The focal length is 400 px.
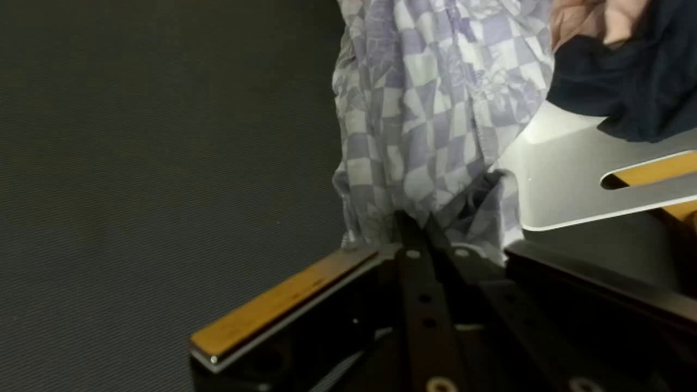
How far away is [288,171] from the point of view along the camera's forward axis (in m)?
0.447

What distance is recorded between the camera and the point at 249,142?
0.444 meters

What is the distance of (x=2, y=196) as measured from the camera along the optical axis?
1.165 feet

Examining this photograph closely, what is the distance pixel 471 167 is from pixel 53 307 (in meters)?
0.373

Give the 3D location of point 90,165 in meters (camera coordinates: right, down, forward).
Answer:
(-0.250, -0.031, 0.385)

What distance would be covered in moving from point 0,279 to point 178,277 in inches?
5.53

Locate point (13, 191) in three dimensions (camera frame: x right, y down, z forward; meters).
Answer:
(-0.302, -0.005, 0.359)

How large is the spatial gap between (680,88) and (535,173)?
21.4cm

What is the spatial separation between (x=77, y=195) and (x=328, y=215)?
0.243 m

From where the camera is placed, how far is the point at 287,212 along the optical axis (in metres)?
0.433

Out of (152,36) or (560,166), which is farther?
(560,166)

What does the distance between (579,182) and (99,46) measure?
0.578m

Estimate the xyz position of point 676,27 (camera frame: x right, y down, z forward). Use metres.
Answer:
(0.271, -0.141, 0.332)

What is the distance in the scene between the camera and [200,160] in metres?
0.419

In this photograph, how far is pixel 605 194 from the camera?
1.557 ft

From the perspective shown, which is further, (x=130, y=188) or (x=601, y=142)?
(x=601, y=142)

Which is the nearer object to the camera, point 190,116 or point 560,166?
point 190,116

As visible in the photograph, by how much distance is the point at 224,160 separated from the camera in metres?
0.428

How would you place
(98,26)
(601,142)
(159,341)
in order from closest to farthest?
(159,341) < (98,26) < (601,142)

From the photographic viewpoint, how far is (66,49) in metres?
0.409

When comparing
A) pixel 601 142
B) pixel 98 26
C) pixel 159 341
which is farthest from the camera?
pixel 601 142

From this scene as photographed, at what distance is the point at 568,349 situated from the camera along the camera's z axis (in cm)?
8.1

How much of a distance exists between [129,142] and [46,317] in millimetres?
173
